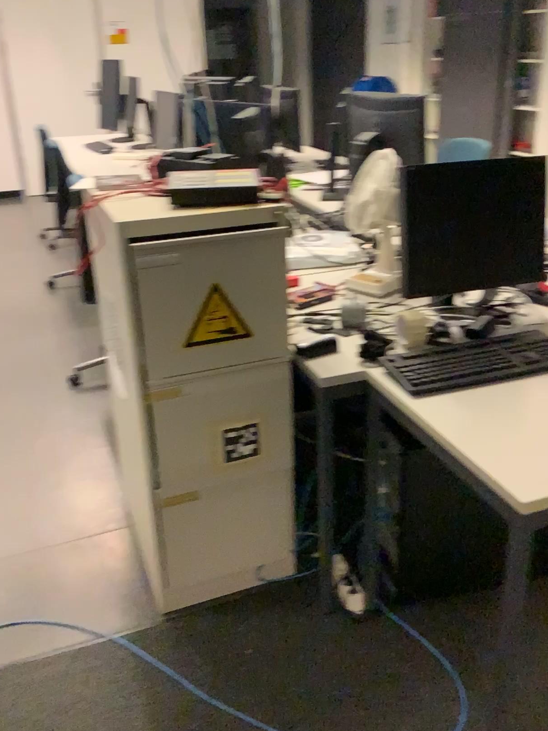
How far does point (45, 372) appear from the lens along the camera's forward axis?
3545mm

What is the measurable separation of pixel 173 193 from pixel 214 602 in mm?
1143

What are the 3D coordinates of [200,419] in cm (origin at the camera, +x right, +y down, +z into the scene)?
(-18, 13, 180)

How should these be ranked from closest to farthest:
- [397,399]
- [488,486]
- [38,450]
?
[488,486] < [397,399] < [38,450]

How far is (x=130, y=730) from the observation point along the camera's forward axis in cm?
169

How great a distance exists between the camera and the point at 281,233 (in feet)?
5.70

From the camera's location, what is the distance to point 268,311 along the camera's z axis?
5.79 ft

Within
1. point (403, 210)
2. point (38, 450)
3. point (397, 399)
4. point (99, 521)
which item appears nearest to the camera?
point (397, 399)

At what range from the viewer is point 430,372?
1666mm

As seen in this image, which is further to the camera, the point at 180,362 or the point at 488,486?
the point at 180,362

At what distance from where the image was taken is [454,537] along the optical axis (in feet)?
6.63

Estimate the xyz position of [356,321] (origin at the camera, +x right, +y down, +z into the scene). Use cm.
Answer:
(23, -12, 202)

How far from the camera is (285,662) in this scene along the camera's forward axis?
186 cm

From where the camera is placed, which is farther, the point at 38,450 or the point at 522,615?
the point at 38,450

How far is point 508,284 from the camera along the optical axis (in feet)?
6.60

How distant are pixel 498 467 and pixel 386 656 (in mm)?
783

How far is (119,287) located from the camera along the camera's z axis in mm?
1663

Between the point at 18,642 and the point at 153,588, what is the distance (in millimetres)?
377

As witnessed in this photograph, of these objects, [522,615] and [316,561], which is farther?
[316,561]

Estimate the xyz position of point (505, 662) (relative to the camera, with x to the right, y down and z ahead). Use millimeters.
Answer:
(584, 750, 1826)

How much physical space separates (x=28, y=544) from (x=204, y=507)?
74 centimetres

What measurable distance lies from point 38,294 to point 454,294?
3377 millimetres

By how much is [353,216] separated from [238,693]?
1.36 meters
